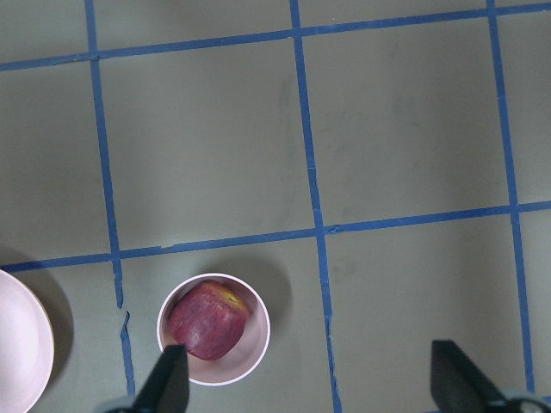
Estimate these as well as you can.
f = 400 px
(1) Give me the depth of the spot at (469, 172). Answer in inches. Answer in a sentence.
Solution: The camera is separated from the spot at (469, 172) by 18.8 inches.
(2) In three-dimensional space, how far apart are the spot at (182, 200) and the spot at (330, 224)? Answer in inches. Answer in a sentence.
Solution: Taking depth into account, the spot at (182, 200) and the spot at (330, 224) are 7.0 inches apart.
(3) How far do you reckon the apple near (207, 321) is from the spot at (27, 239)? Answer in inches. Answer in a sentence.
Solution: The real-world distance between the apple near (207, 321) and the spot at (27, 239) is approximately 9.7 inches.
